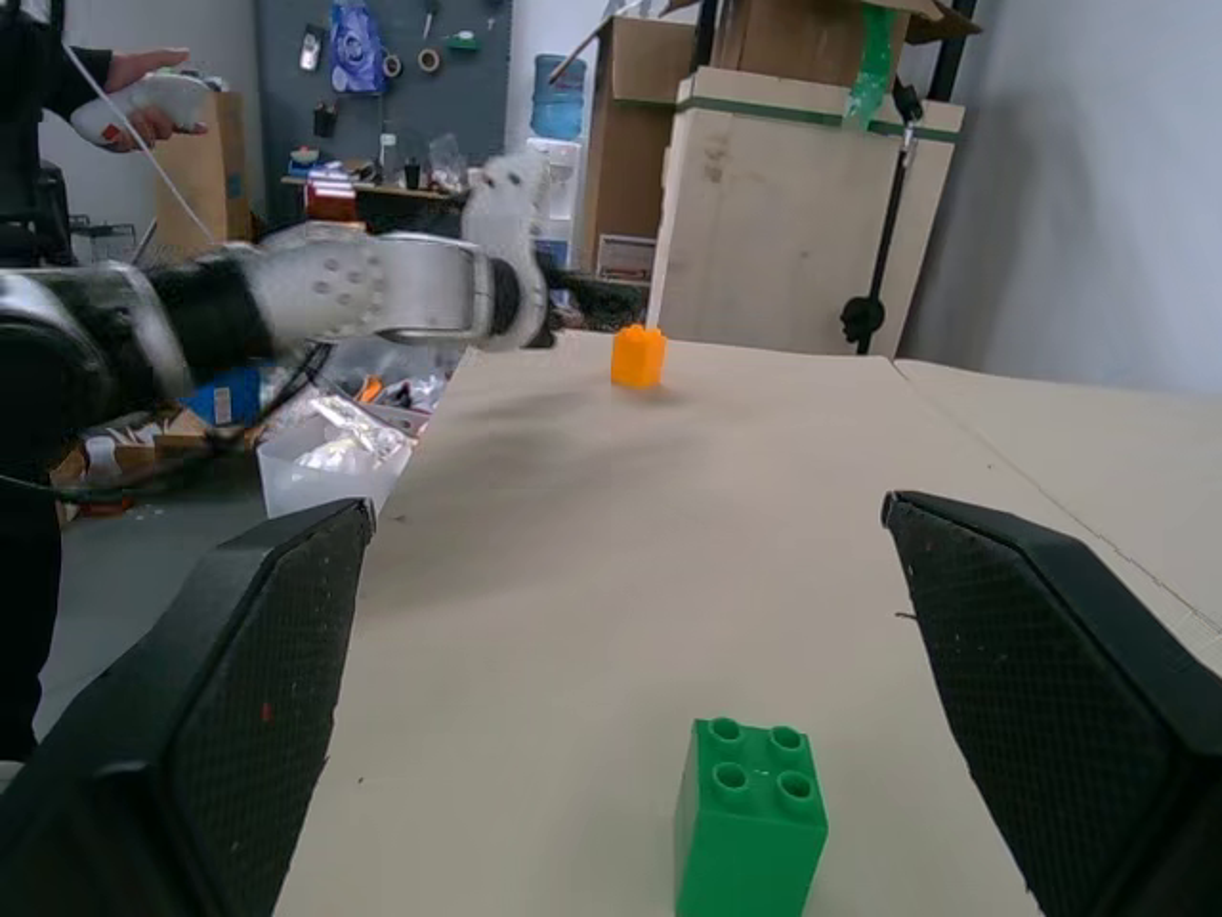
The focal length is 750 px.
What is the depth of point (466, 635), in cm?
28.6
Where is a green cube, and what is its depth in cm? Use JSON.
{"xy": [753, 816], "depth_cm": 17.7}
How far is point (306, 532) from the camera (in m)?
0.084
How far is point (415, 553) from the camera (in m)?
0.332
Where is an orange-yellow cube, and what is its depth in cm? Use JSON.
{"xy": [638, 358], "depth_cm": 57.5}
